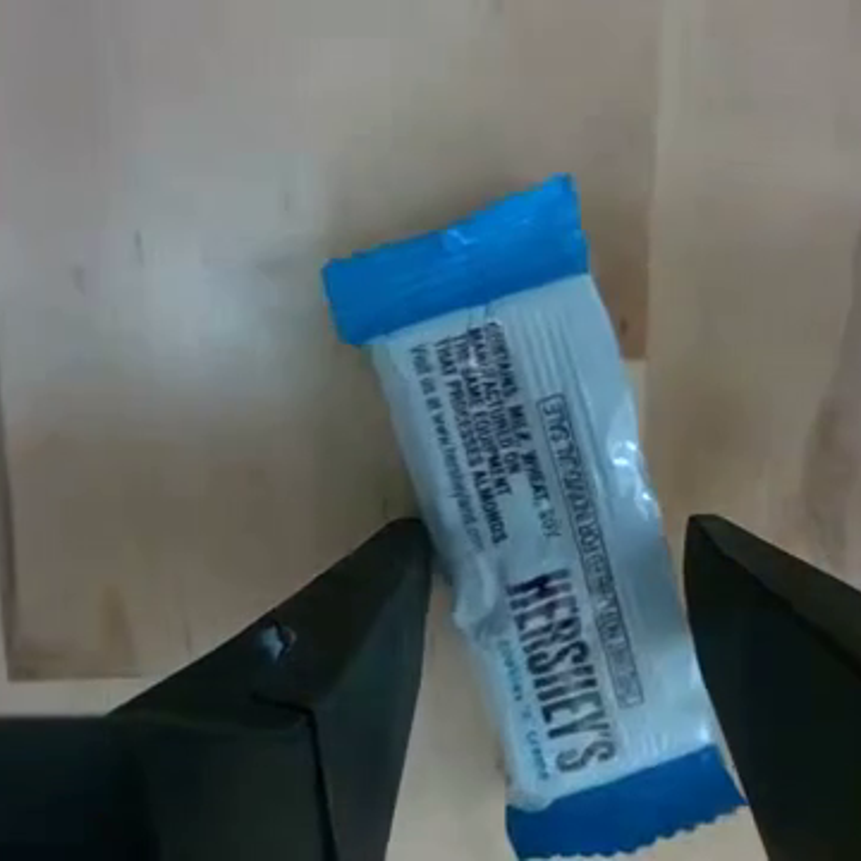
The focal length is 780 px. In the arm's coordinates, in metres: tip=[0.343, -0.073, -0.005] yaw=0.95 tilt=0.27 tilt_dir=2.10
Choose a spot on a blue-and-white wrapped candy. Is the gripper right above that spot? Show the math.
Blue-and-white wrapped candy: pixel (529, 575)
Spot straight below the gripper: (577, 559)
Offset right in the image ≈ -0.009 m
Offset up in the image ≈ 0.000 m
Image right, in the arm's axes = (cos(yaw), sin(yaw)) = (cos(0.95), sin(0.95)) = (0.582, 0.813)
Image up, in the arm's axes = (-sin(yaw), cos(yaw)) = (-0.813, 0.582)
Move = offset right * image right + offset up * image up = -0.009 * (0.582, 0.813) + 0.000 * (-0.813, 0.582) = (-0.005, -0.007) m
Target = tip + move = (0.343, -0.073) + (-0.005, -0.007) = (0.338, -0.080) m
Distance to move = sqrt((-0.005)^2 + (-0.007)^2) = 0.009 m
Lined up (within 0.02 m)? 0.009 < 0.02, so yes
